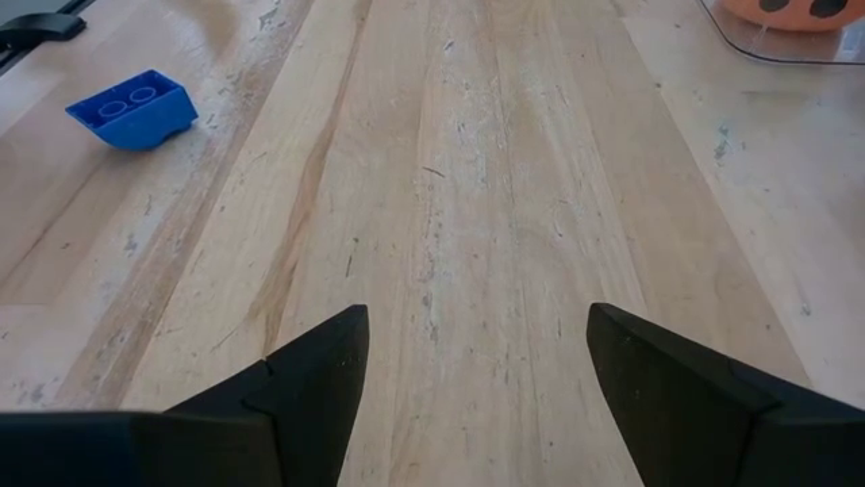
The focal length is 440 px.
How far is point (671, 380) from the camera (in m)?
0.07
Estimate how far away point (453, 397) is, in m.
0.15
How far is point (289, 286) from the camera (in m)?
0.18
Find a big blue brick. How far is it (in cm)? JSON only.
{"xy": [139, 112], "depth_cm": 21.9}
